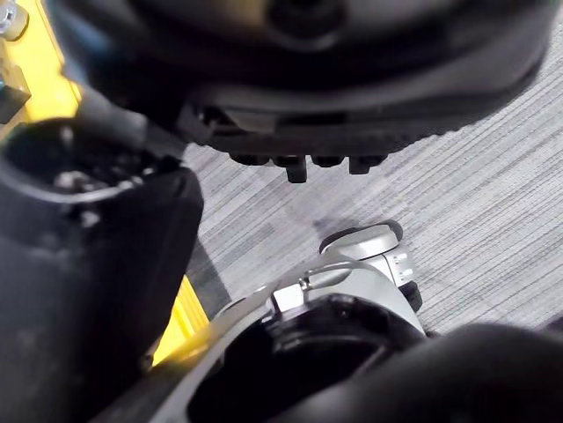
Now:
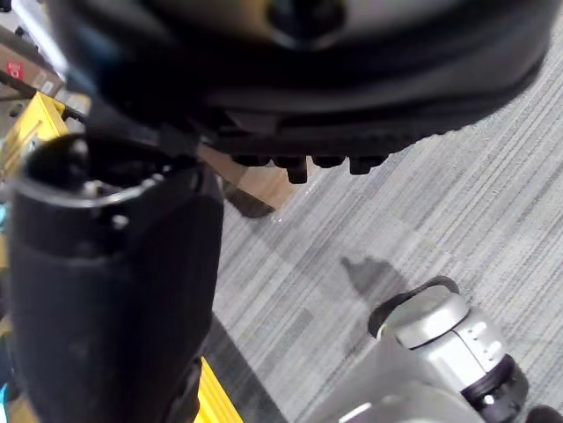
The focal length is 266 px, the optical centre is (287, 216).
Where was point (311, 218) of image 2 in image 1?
hidden
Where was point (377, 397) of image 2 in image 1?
[303, 280]
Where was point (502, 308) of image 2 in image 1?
[432, 256]
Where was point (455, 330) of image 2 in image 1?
[384, 254]
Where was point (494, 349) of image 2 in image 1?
[407, 273]
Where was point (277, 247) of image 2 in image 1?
hidden
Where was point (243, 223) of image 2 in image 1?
hidden
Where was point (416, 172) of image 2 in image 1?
hidden
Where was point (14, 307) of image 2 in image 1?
moved
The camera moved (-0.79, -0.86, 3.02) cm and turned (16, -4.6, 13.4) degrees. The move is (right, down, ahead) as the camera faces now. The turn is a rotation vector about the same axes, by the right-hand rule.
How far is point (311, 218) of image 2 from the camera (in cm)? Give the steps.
Match in image 1: hidden, so can't triangulate
Depth ≈ 66.3 cm
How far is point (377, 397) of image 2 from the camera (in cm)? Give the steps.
Match in image 1: (303, 280)
Lens distortion: small
Corrected for the turn = (303, 280) rotated by (-16, 4.6, -13.4) degrees = (353, 358)
Disparity in y = 358 − 397 = -39 px
Pixels from centre = 358 − 216 = 142 px
Depth = (focal length × move down − pixels from centre × move ahead) / disparity = (266 × (-0.86) − 142 × 3.02) / (-39) = (-228.76 − 428.84) / (-39) = -657.6 / (-39) = 16.9 cm
